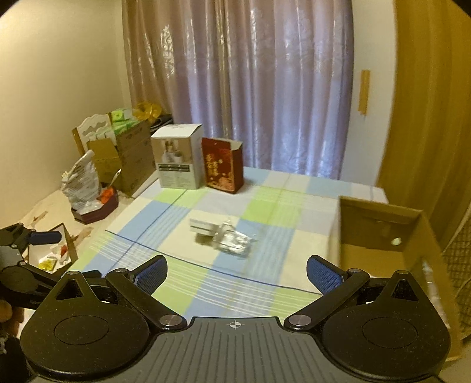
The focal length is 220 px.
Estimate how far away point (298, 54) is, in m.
1.125
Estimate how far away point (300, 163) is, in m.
1.568
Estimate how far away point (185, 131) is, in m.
0.609
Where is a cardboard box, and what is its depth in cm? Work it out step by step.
Pixel: (221, 153)
Opposite edges: (204, 166), (243, 164)
Size in pixels = sqrt((243 - 204)^2 + (166 - 164)^2) = 39 px
Physical size: about 11.3 cm
Distance = focal length * physical size / size in pixels = 220 * 11.3 / 39 = 63.7 cm
